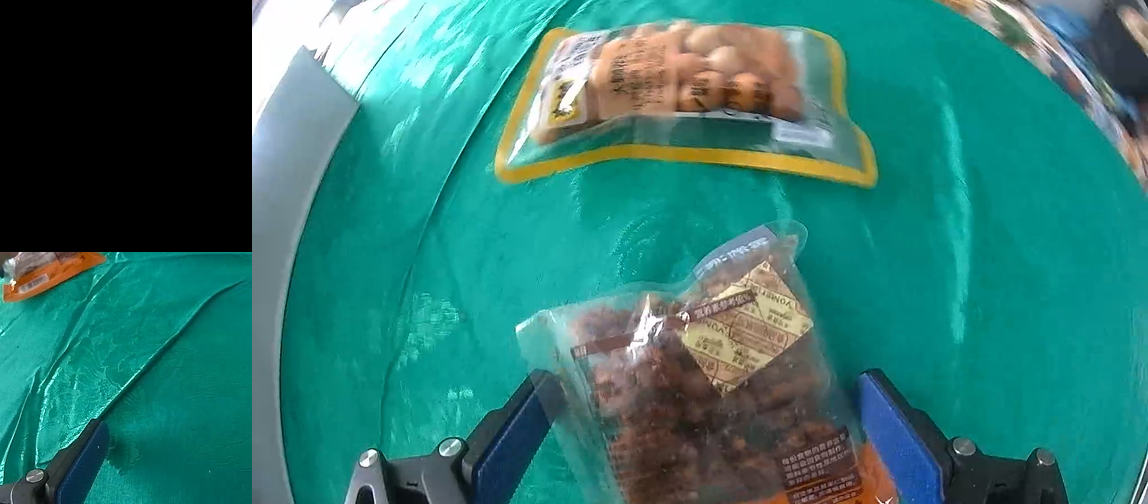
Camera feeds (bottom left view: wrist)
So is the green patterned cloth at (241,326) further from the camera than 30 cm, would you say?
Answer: No.
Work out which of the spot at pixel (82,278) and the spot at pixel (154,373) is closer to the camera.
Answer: The spot at pixel (154,373) is closer to the camera.
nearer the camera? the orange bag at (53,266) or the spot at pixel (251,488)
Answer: That would be the spot at pixel (251,488).
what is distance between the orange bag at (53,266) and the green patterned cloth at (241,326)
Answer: Around 18.7 cm.
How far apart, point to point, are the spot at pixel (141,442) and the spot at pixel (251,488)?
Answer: About 5.5 cm apart.
